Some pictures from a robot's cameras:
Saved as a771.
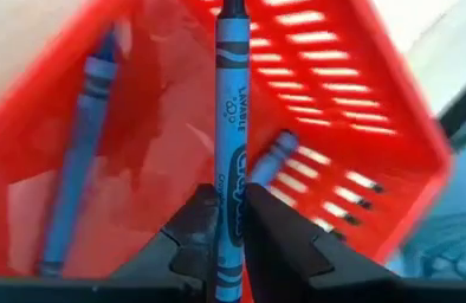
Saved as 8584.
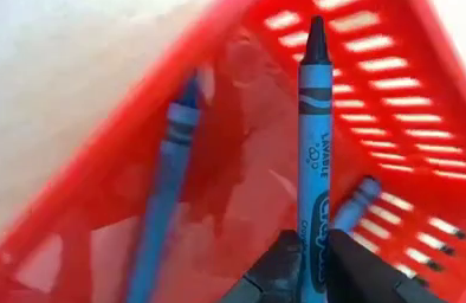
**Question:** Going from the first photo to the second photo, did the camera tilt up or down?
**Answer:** Up

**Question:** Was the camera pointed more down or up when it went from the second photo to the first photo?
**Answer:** Down

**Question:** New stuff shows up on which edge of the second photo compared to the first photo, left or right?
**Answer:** Left

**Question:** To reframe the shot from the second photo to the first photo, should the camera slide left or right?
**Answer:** Right

